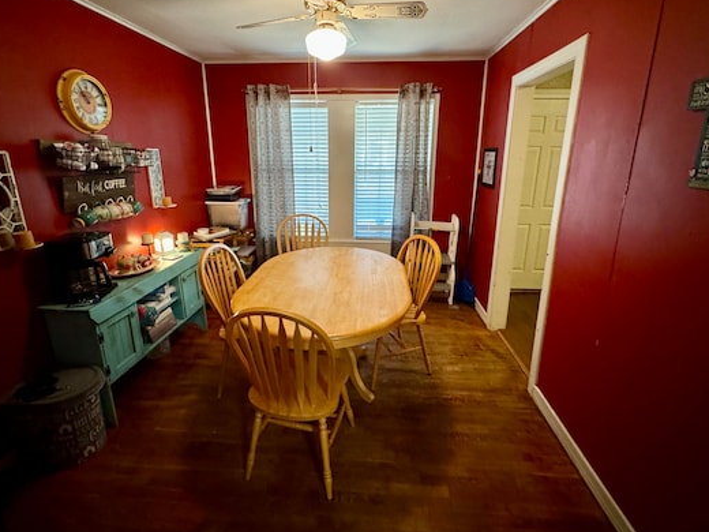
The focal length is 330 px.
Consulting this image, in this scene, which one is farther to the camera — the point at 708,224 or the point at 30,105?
the point at 30,105

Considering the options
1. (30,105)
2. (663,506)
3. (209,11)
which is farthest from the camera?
(209,11)

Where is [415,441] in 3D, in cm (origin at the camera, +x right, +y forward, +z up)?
(33, 188, -95)

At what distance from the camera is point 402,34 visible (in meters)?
2.45

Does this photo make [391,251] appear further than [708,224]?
Yes

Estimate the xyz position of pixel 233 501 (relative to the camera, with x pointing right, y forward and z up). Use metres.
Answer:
(-0.55, 1.57, -1.05)

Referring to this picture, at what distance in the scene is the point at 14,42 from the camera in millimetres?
1536

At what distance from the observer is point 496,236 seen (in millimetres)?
2845

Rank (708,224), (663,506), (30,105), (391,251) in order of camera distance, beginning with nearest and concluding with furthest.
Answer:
1. (708,224)
2. (663,506)
3. (30,105)
4. (391,251)

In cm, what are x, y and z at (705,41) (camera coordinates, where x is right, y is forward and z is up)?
(114, 103, 73)

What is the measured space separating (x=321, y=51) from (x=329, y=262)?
1294 millimetres

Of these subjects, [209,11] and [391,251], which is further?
[391,251]

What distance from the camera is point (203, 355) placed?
8.63ft

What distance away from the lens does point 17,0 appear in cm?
153

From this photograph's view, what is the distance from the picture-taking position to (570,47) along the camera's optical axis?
1.70 metres

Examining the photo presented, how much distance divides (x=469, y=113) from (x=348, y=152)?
4.28ft

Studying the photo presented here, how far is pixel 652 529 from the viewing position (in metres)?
1.32

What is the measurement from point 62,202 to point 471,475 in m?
2.66

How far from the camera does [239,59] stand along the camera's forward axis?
3.18 m

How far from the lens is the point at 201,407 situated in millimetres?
2110

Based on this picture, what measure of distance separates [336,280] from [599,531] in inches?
63.9

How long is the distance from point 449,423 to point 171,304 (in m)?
2.06

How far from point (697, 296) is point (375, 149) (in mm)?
2855
